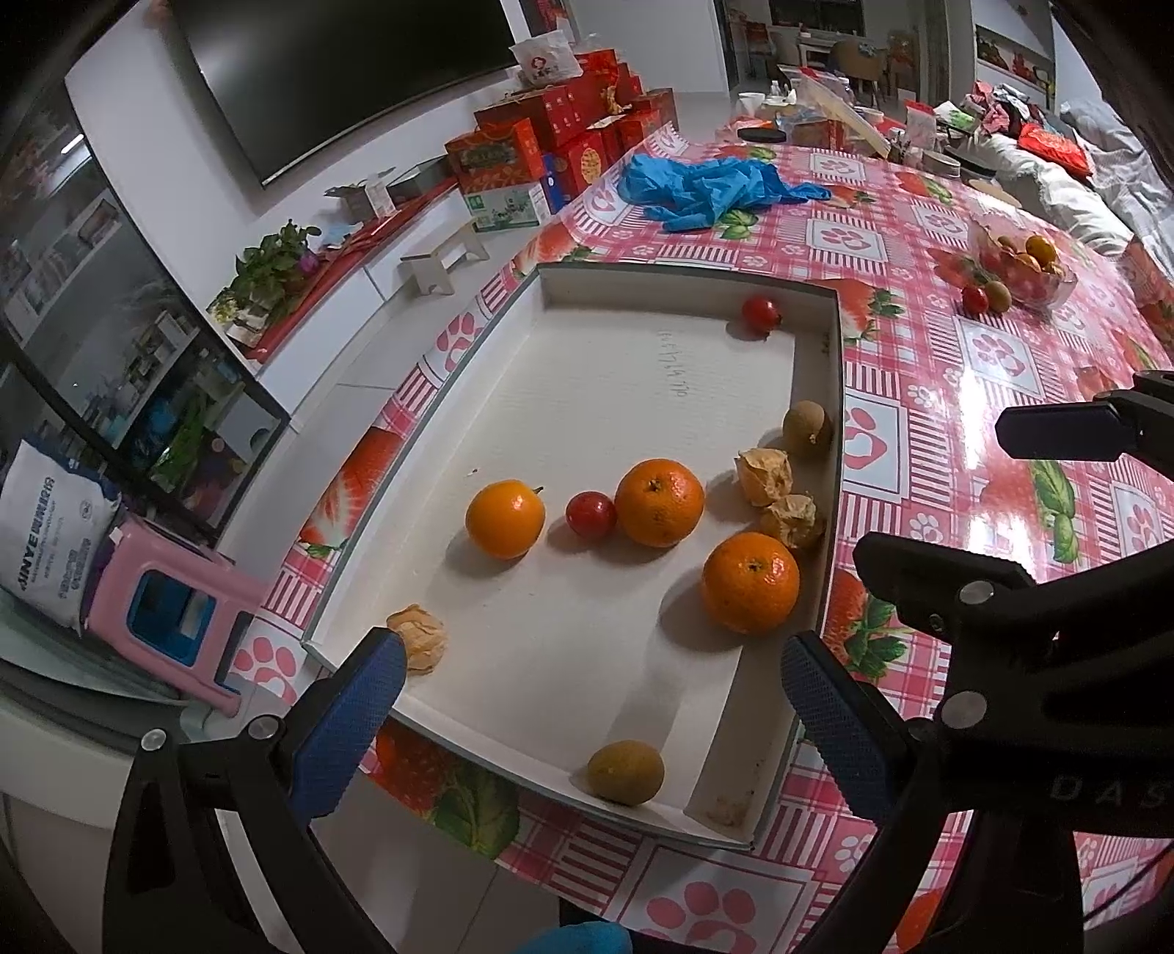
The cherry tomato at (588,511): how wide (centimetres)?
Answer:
Looks like 2.3 centimetres.
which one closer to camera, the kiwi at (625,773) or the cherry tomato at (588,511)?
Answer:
That would be the kiwi.
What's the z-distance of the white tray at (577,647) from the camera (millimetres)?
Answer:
It's about 187 millimetres away.
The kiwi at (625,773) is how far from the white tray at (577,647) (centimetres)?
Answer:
~6.2 centimetres
